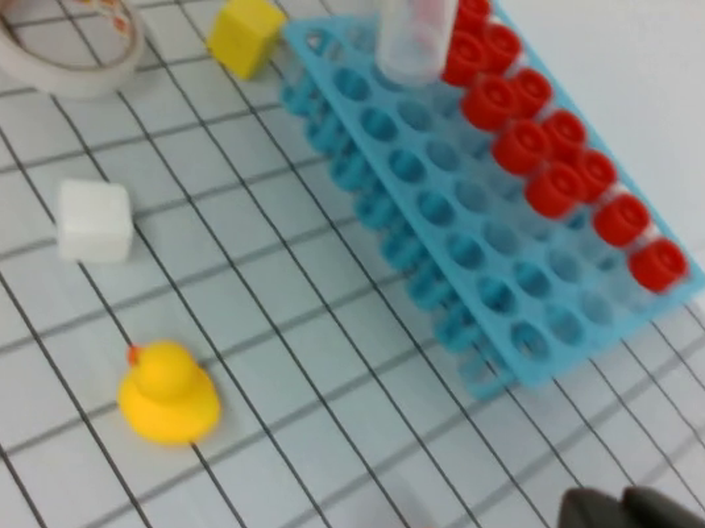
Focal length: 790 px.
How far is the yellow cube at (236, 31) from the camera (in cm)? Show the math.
Actual span ≈ 3.8 cm
Edge pixels: (216, 22), (271, 47)
Span in the image = √((271 - 216)² + (47 - 22)²) = 60 px
Distance = focal length × actual span / span in the image = 790 × 3.8 / 60 = 50.0 cm
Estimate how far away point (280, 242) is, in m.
0.479
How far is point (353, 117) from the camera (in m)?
0.475
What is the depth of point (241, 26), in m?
0.506
